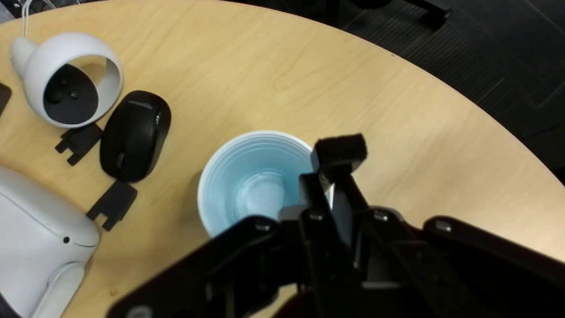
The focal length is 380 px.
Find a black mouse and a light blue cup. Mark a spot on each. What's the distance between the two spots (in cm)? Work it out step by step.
Black mouse: at (137, 126), depth ≈ 37.7 cm
Light blue cup: at (254, 168), depth ≈ 36.1 cm
Gap across the image ≈ 12.4 cm
Depth gap = 37.7 - 36.1 = 1.6 cm
Distance = sqrt(gap across the image^2 + depth gap^2) = sqrt(12.4^2 + 1.6^2) = 12.5 cm
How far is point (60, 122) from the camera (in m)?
0.375
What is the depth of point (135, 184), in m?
0.398
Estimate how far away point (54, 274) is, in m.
0.313
